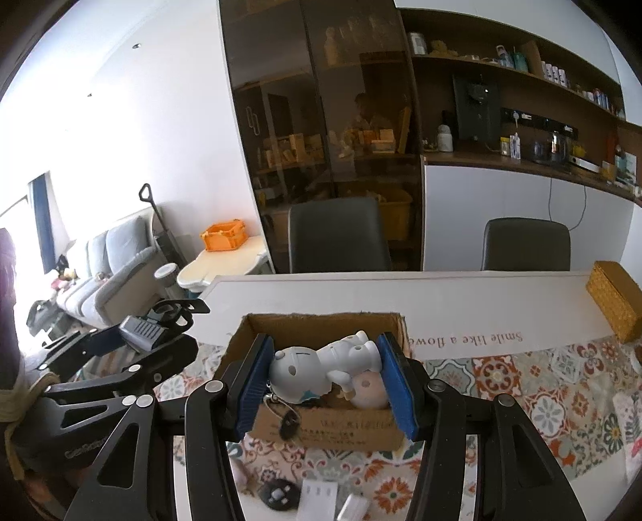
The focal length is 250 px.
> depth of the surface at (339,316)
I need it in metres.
0.337 m
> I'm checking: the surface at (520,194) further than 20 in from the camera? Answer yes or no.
yes
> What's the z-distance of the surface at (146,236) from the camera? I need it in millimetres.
1778 mm
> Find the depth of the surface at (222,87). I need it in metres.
1.193 m
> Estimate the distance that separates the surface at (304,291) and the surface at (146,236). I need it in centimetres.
195.0 cm
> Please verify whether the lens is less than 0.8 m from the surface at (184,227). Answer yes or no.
no
